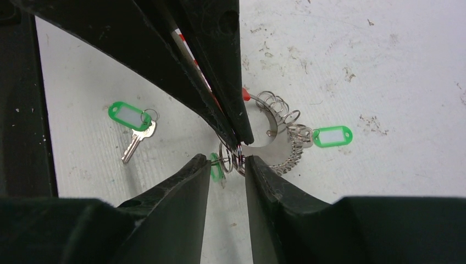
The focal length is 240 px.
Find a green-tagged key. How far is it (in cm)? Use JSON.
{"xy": [125, 114], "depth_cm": 25.7}
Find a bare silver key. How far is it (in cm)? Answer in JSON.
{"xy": [139, 135], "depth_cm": 25.4}
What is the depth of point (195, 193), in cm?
9.0
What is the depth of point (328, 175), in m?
0.261
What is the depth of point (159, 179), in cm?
24.3
